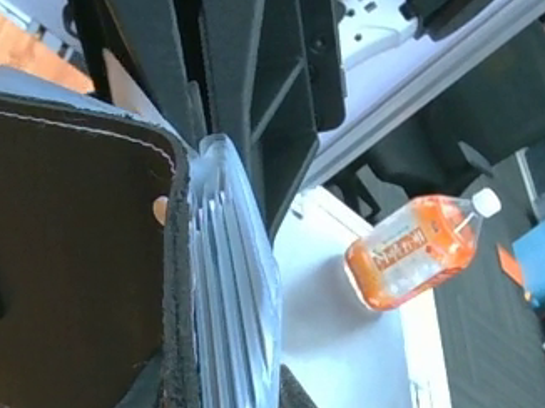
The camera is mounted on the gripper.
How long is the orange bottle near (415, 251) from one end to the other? 0.202 meters
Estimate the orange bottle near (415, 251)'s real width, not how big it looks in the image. 0.099 meters
